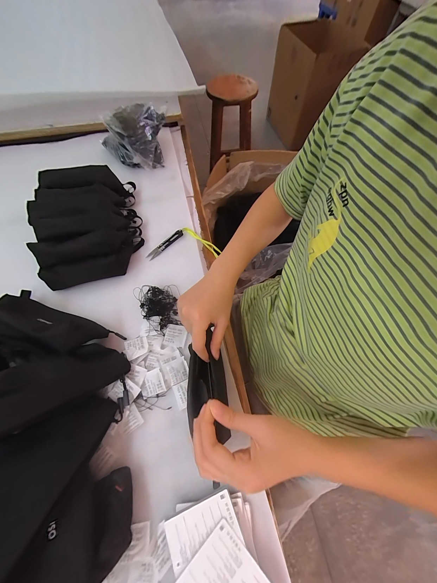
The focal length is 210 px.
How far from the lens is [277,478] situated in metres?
0.201

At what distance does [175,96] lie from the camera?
693 mm

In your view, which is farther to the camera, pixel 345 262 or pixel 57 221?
pixel 57 221

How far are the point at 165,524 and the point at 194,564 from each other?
53mm

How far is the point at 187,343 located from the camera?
15.62 inches

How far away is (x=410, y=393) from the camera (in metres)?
0.192

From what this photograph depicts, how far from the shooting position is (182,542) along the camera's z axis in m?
0.271

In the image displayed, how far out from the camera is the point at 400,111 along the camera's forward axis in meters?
0.166

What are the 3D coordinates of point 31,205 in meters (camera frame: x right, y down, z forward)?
(-0.395, -0.181, 0.447)

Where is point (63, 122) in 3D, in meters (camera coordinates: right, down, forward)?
(-0.492, -0.536, 0.671)

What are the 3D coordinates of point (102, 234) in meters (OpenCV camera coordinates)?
(-0.236, -0.114, 0.429)

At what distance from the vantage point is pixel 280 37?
1.619 meters

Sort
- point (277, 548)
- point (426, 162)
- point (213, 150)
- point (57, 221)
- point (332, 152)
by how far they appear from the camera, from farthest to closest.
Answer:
point (213, 150) > point (57, 221) > point (277, 548) > point (332, 152) > point (426, 162)

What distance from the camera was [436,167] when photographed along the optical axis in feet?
0.526

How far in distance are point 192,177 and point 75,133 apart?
39.4 cm

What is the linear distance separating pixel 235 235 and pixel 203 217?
20.7 cm

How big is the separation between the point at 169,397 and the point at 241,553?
0.207m

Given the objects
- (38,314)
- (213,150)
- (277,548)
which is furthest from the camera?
(213,150)

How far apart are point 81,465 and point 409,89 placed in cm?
52.0

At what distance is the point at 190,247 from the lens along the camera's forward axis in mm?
488

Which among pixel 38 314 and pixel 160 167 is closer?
pixel 38 314

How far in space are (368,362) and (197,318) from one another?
0.640ft

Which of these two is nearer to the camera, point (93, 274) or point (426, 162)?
point (426, 162)
